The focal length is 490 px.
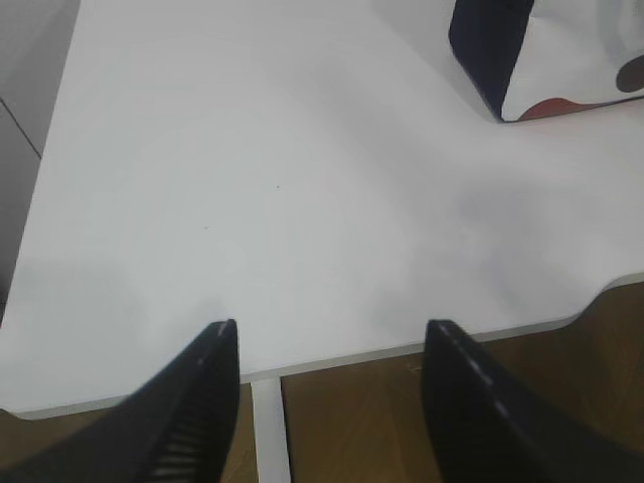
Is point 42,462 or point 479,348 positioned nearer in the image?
point 42,462

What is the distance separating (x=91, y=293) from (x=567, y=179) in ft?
1.342

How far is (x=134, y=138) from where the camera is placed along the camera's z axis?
19.41 inches

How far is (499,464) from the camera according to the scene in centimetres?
9.1

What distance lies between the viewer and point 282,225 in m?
0.420

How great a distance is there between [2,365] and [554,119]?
51.5 centimetres

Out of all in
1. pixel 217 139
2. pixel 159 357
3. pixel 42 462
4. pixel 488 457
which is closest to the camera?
pixel 42 462

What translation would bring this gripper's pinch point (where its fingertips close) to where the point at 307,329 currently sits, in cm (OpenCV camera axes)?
(-1.3, 4.1, 24.1)

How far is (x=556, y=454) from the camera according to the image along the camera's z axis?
0.072 metres

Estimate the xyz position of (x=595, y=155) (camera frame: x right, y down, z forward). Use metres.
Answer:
(0.251, -0.064, 0.458)

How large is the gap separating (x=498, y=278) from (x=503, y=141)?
15.7cm

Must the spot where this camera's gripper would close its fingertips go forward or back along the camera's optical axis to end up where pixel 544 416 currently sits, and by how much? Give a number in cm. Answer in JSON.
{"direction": "back", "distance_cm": 3.7}

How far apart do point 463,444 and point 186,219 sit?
1.164 feet

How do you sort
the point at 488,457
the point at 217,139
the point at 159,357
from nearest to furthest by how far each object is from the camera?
the point at 488,457
the point at 159,357
the point at 217,139

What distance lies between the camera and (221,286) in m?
0.385

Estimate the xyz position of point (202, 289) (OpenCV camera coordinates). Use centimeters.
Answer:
(-9.2, 5.0, 38.3)

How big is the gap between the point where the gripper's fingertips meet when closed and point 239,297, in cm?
26.7

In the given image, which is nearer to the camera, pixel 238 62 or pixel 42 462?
pixel 42 462

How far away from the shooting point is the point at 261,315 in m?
0.368

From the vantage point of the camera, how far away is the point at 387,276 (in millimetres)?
387

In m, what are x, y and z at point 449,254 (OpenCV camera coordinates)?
(0.102, 0.023, 0.397)

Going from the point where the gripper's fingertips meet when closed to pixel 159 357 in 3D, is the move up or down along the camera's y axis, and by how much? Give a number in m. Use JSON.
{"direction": "down", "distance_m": 0.058}

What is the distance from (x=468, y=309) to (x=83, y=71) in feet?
1.601

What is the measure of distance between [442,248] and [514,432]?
0.324 meters

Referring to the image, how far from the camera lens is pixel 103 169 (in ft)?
1.531

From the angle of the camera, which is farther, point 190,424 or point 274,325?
point 274,325

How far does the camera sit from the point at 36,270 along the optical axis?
0.397 meters
